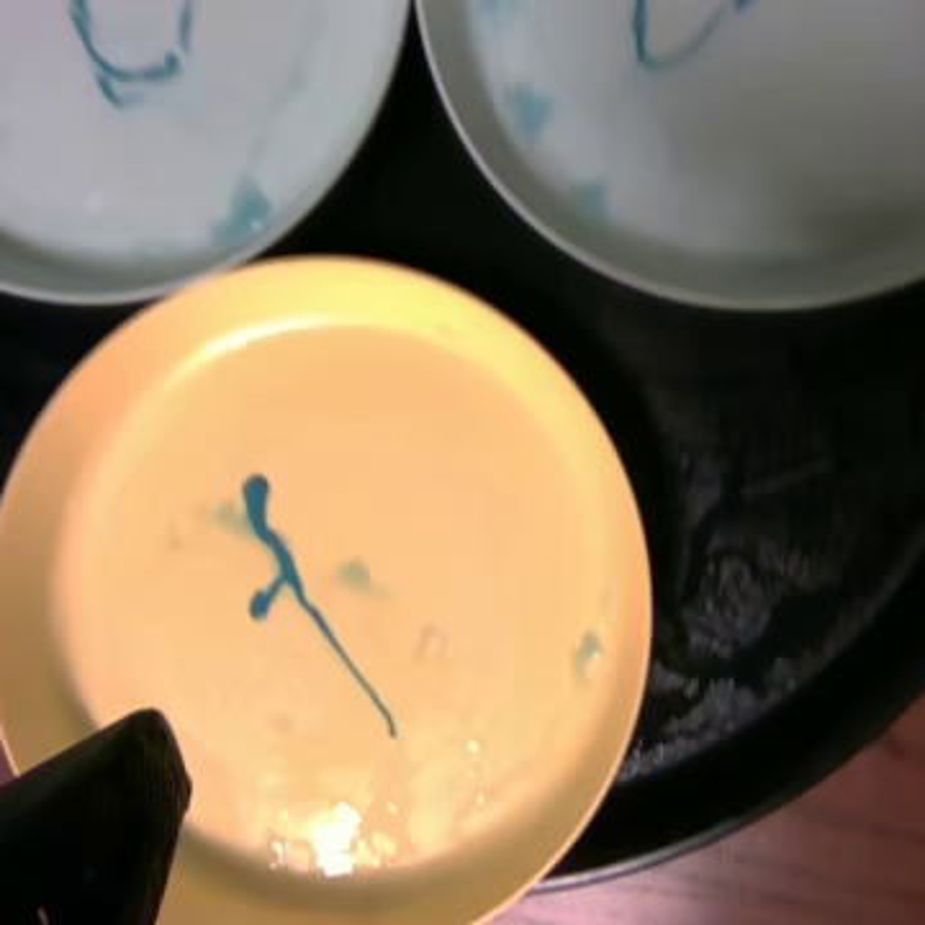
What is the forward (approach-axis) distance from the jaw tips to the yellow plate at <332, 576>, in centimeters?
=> 12.7 centimeters
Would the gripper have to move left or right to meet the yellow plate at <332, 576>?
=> left
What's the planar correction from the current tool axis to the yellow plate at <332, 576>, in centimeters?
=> left: 6.7 centimeters, then down: 5.6 centimeters
